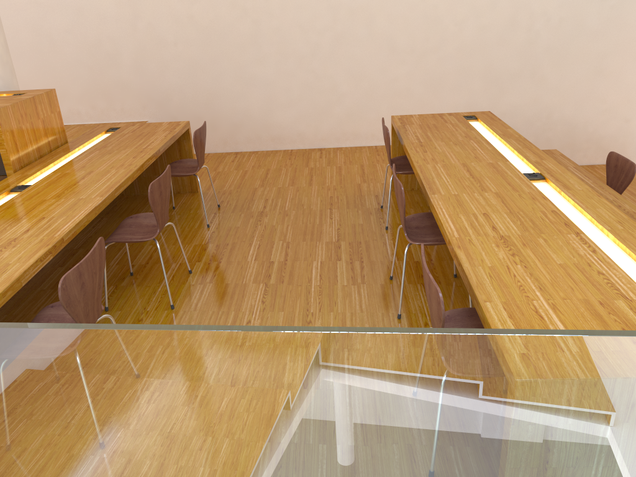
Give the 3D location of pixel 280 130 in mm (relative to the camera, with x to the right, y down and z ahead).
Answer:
(-394, -1131, 5779)

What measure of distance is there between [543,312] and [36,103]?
3.43 meters

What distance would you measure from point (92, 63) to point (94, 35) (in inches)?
11.0

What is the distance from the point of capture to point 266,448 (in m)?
1.49

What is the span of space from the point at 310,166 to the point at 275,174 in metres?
0.38

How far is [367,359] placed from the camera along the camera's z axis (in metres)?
1.33

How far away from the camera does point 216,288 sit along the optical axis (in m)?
3.14

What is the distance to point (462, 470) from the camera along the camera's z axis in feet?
4.75

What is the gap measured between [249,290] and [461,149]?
151cm

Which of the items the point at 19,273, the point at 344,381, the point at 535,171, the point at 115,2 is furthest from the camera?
the point at 115,2

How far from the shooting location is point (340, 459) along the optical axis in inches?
58.1

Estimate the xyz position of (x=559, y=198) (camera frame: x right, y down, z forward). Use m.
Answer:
(1.12, -0.19, 2.55)

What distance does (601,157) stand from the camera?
5.81 metres

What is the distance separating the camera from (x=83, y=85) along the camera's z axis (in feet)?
18.5

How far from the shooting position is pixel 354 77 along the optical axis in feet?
18.2

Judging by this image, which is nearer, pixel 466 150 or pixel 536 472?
pixel 536 472

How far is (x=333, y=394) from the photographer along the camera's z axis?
139 cm

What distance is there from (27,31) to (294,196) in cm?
331

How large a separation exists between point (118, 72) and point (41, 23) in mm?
836

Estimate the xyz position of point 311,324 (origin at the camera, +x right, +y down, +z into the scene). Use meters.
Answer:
(-0.03, 0.43, 2.75)

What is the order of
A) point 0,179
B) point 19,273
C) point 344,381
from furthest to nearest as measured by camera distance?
point 0,179
point 19,273
point 344,381

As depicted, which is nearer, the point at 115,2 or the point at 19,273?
the point at 19,273
